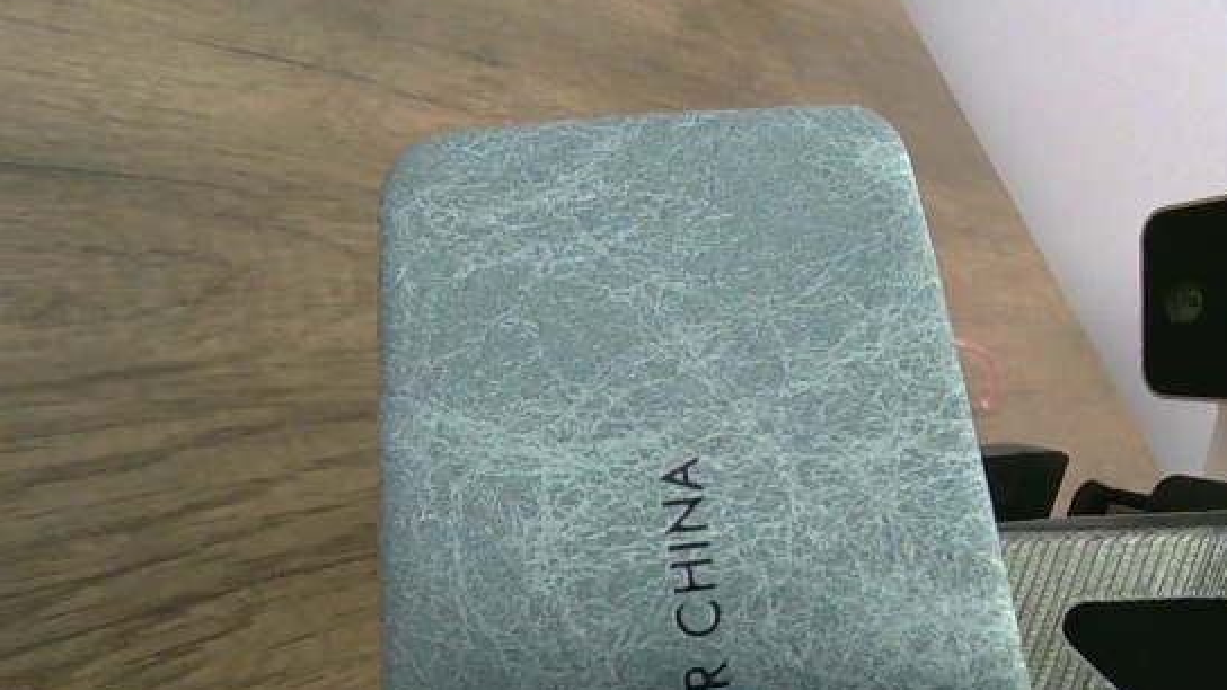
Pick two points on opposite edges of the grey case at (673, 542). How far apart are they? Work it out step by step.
Actual size ≈ 6.3 cm
Edges: (382, 545), (995, 540)
Apparent size = √((995 − 382)² + (545 − 540)²) = 613 px
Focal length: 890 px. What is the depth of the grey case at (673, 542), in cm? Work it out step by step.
Distance from the camera = focal length × actual size ÷ apparent size = 890 × 6.3 ÷ 613 = 9.1 cm
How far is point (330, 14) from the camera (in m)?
0.258
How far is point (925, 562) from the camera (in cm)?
9.1
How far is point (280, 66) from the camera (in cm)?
23.7
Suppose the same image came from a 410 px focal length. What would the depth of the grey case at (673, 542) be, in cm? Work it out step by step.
Distance from the camera = focal length × actual size ÷ apparent size = 410 × 6.3 ÷ 613 = 4.2 cm
